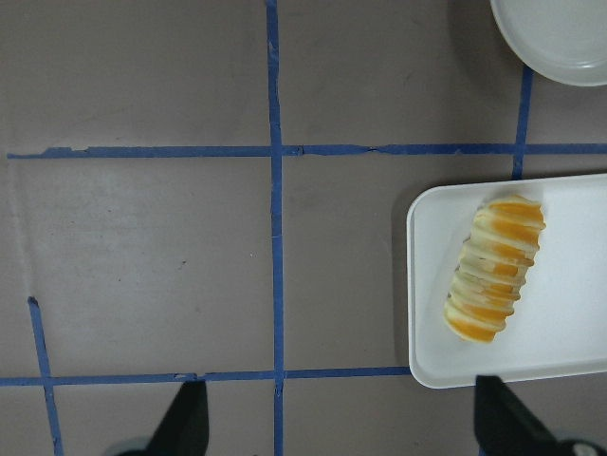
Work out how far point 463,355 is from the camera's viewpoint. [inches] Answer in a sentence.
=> The z-distance from the camera to point 463,355 is 18.9 inches.
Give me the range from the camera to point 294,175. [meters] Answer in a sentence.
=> Along the camera's viewing axis, point 294,175 is 0.425 meters out.
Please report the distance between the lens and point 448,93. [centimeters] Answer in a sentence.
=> Measured from the camera, point 448,93 is 41.2 centimeters away.
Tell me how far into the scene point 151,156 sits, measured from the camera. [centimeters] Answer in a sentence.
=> The distance from the camera to point 151,156 is 41.3 centimeters.
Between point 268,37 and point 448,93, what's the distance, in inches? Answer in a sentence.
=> The distance separating point 268,37 and point 448,93 is roughly 6.8 inches.
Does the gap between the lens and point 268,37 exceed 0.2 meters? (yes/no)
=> yes
